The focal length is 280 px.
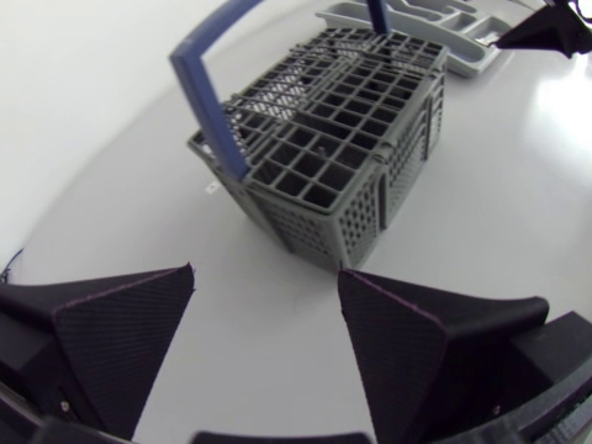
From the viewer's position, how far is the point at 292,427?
18.9cm

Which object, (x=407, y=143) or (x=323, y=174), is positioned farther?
(x=407, y=143)

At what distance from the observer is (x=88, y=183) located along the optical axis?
47.4 cm

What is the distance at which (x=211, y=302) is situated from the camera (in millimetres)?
268

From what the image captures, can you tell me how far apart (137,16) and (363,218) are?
0.626 metres

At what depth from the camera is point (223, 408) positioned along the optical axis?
0.685ft

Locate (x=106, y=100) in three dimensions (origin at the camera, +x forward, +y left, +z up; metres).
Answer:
(0.477, 0.422, 0.266)

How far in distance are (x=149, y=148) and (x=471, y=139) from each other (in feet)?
1.695

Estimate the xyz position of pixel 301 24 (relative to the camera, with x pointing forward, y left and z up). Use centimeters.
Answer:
(58.1, -2.1, 50.0)

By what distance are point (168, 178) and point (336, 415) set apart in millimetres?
378

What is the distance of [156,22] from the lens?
17.66 inches

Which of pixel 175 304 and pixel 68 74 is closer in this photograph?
pixel 175 304

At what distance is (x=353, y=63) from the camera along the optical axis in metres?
0.211

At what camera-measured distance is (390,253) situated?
24.7 cm

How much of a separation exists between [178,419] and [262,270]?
0.598 feet

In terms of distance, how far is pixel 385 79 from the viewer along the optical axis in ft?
0.645

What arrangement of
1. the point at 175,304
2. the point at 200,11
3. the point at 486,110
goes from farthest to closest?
the point at 200,11, the point at 486,110, the point at 175,304

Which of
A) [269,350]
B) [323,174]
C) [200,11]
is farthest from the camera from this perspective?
[200,11]

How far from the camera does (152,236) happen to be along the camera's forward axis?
0.339 m

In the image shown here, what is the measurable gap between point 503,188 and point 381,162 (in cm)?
19.2

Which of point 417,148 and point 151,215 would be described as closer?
point 417,148

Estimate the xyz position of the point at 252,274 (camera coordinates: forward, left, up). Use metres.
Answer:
(0.273, 0.043, -0.053)

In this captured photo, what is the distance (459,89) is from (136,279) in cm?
43.9
